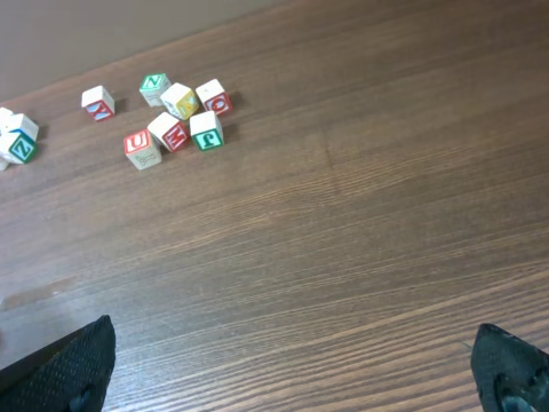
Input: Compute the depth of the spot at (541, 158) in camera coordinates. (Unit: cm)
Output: 33.3 cm
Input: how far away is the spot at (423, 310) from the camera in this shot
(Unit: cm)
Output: 29.1 cm
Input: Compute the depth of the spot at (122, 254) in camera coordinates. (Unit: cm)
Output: 39.4 cm
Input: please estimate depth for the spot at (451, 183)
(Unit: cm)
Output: 34.3 cm
